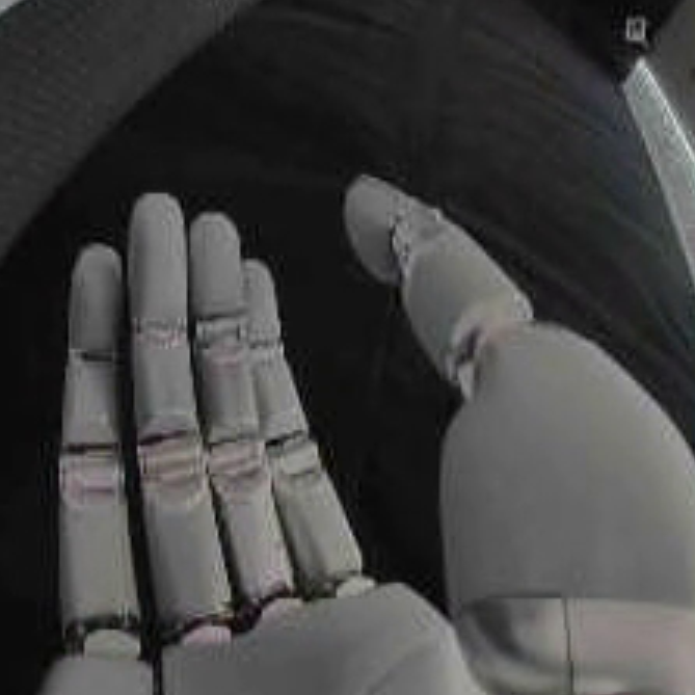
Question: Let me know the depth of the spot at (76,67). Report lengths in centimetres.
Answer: 25.5 centimetres

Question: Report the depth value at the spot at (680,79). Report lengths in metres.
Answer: 1.797 metres

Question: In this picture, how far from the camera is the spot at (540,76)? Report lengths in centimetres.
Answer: 173.6 centimetres

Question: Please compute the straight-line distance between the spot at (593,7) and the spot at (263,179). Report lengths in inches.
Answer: 105.1 inches

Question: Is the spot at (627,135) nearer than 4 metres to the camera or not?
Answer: yes

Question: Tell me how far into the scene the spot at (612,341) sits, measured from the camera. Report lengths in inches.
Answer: 41.5 inches

